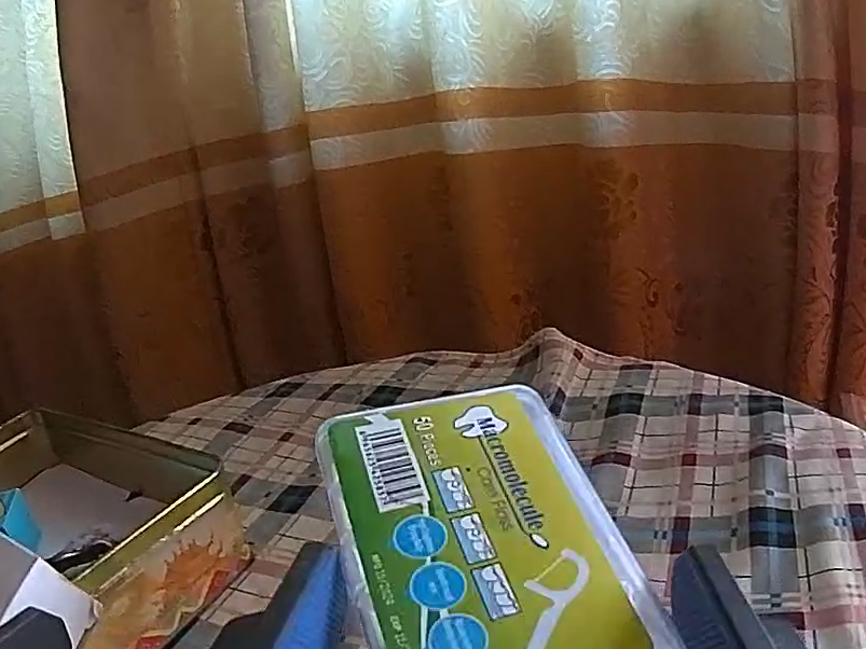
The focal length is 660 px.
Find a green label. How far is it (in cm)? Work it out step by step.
Position in the image: (500, 603)
Edges: (365, 581), (586, 514)
Size in the image = √((586 − 365)² + (581 − 514)²) = 231 px
Actual size ≈ 4.1 cm
Distance from the camera = focal length × actual size / size in the image = 660 × 4.1 / 231 = 11.7 cm
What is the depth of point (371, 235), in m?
0.700
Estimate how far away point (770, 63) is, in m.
0.523
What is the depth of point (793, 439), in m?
0.318
